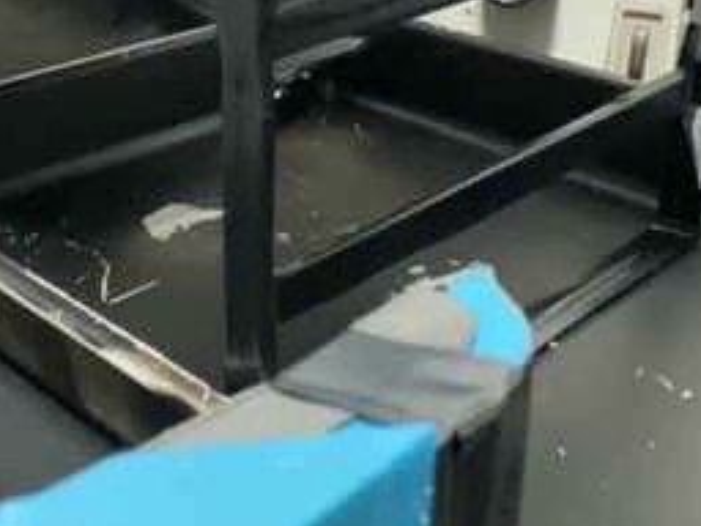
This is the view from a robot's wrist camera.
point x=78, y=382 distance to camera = 34.2cm
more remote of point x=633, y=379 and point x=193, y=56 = Point x=193, y=56
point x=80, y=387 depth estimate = 34.2cm
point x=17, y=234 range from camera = 45.5cm
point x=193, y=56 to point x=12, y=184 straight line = 10.3cm
